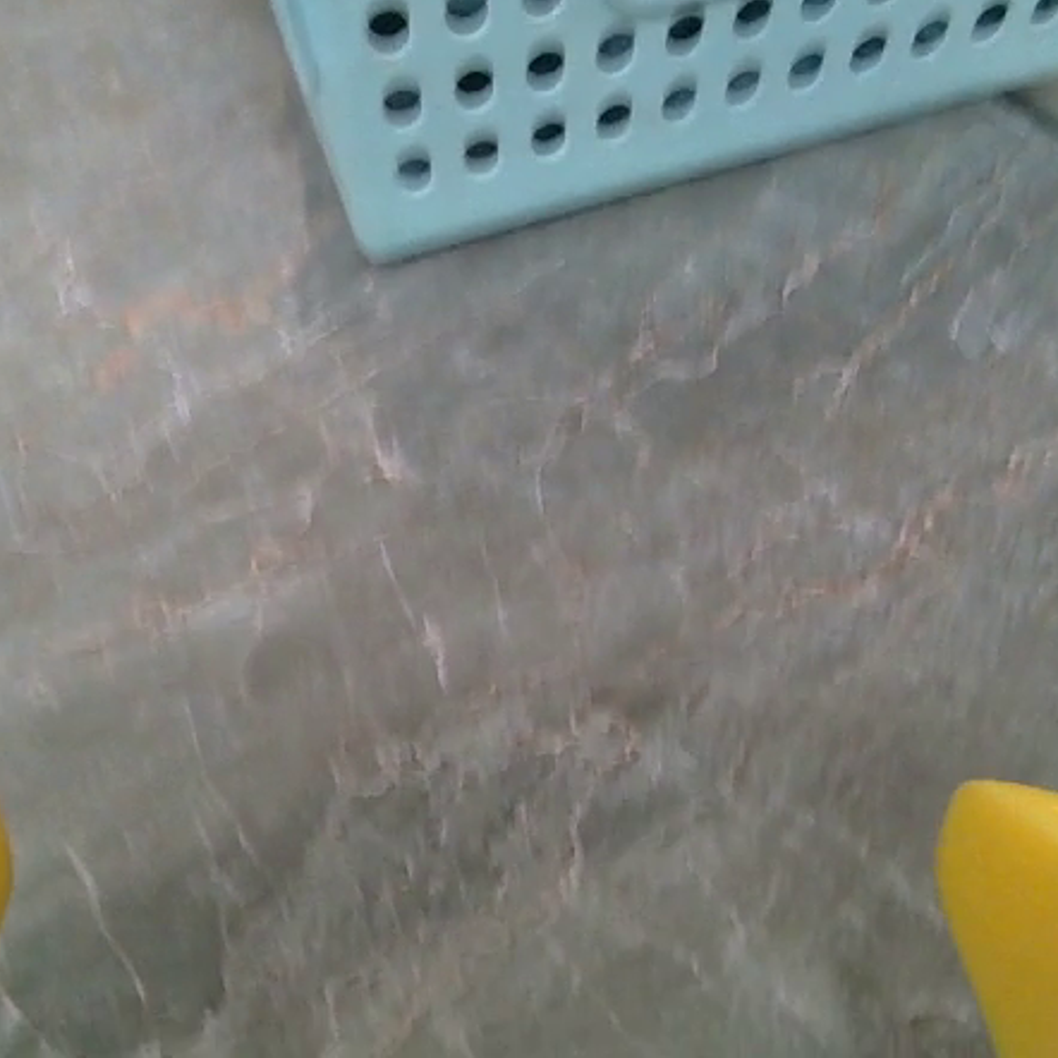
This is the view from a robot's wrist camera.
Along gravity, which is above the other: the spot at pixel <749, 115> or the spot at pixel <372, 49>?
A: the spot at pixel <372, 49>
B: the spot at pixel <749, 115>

A

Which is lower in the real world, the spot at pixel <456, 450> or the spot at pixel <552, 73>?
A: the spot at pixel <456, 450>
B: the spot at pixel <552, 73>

A

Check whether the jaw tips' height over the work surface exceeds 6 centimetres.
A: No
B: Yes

A

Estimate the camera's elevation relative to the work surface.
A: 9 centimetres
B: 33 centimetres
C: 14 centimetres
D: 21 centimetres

C

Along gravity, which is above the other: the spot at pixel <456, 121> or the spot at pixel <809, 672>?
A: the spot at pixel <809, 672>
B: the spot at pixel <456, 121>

B

